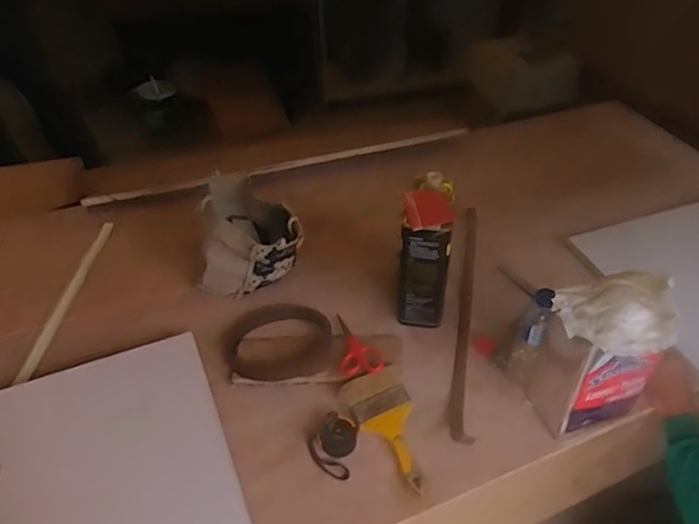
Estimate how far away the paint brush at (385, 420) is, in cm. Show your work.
Edges: (381, 369), (420, 493)
Physical size parallel to the image plane ≈ 20.9 cm
Apparent size = √((420 - 381)² + (493 - 369)²) = 130 px
Focal length ≈ 560 px
Depth = focal length × physical size / apparent size = 560 × 20.9 / 130 = 90.0 cm
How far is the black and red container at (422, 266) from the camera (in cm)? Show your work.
Edges: (430, 189), (420, 326)
Physical size parallel to the image plane ≈ 25.8 cm
Apparent size = √((430 - 420)² + (326 - 189)²) = 137 px
Depth = focal length × physical size / apparent size = 560 × 25.8 / 137 = 105.5 cm
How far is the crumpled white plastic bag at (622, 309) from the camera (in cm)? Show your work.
Edges: (553, 311), (676, 311)
Physical size parallel to the image plane ≈ 17.7 cm
Apparent size = 676 - 553 = 123 px
Depth = focal length × physical size / apparent size = 560 × 17.7 / 123 = 80.6 cm
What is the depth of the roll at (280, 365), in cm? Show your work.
Edges: (222, 342), (332, 342)
Physical size parallel to the image plane ≈ 20.5 cm
Apparent size = 332 - 222 = 110 px
Depth = focal length × physical size / apparent size = 560 × 20.5 / 110 = 104.4 cm
